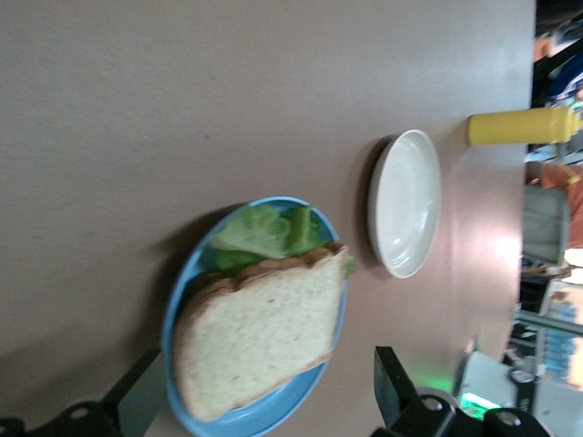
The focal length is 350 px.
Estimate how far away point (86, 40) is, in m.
0.20
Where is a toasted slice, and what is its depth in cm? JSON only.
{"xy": [253, 330], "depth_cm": 25.3}
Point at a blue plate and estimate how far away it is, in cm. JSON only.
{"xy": [256, 419], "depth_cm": 30.3}
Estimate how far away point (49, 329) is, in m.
0.20
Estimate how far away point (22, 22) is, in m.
0.17
